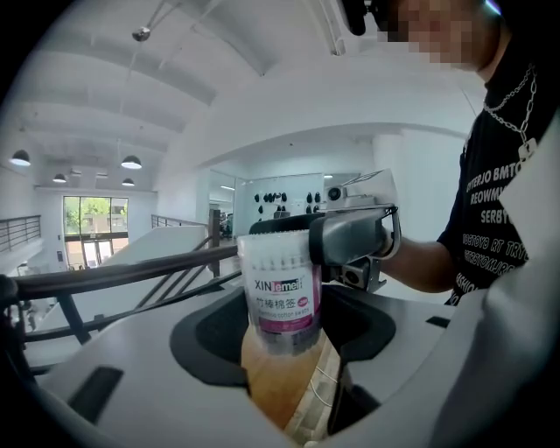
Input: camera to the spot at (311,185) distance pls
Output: 326 cm
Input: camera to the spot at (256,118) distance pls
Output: 152 cm
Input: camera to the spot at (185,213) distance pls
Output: 295 cm
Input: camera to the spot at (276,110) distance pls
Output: 137 cm
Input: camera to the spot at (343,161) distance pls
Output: 286 cm
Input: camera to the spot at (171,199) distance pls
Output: 350 cm
